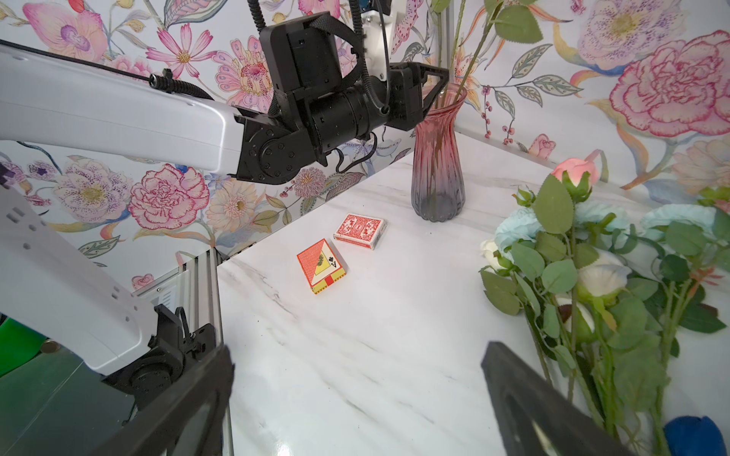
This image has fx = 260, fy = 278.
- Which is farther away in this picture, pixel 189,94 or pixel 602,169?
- Pixel 602,169.
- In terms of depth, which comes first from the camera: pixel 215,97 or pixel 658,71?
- Pixel 658,71.
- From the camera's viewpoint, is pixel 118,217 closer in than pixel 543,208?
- No.
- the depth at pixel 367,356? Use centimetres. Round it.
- Approx. 37 cm.
